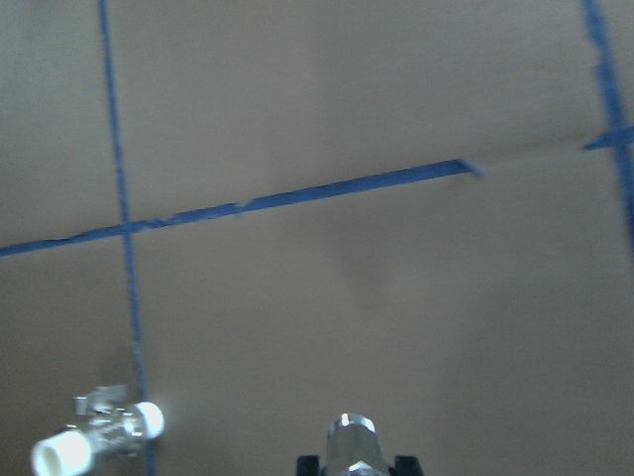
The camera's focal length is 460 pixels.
In terms of distance to the camera, between the surface at <161, 22> and the surface at <309, 103> the larger belongs to the surface at <161, 22>.
Taking depth into account, the surface at <395, 127> and the surface at <180, 116> are 19.6 centimeters apart.
Going straight from the surface at <309, 103> to the surface at <161, 22> covers 17.7 centimeters.
